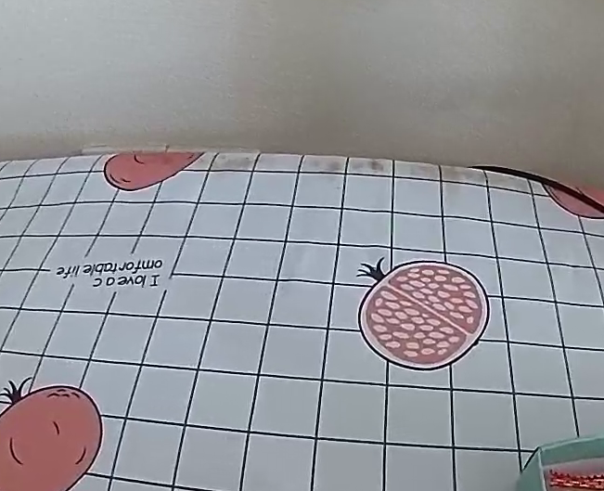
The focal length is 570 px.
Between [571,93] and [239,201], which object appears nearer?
[239,201]

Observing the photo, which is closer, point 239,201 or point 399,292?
point 399,292

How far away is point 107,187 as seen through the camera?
36.3 cm

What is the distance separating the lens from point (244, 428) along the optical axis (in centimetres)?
23.4

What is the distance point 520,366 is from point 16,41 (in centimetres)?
44.9

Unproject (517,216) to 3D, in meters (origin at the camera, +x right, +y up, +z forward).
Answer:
(0.127, 0.020, 0.324)

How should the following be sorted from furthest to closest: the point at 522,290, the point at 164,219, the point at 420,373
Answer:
the point at 164,219, the point at 522,290, the point at 420,373

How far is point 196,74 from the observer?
42.8 centimetres

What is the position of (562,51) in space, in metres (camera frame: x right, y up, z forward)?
(0.178, 0.148, 0.364)

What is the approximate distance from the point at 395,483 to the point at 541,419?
0.07m

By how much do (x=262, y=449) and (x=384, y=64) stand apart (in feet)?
0.94

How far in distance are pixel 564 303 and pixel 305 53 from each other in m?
0.25

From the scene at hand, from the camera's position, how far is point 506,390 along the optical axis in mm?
239

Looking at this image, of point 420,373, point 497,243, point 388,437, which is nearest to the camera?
point 388,437

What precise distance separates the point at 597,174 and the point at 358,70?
20.8 cm

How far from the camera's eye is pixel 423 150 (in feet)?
1.45

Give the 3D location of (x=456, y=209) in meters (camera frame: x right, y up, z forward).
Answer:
(0.090, 0.023, 0.328)

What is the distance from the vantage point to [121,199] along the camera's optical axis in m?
0.35

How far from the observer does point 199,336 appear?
27.2 cm

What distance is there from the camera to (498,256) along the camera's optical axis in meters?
0.30

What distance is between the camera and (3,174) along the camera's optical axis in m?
0.39

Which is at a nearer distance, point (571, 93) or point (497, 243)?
point (497, 243)

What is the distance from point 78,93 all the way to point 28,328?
241 millimetres
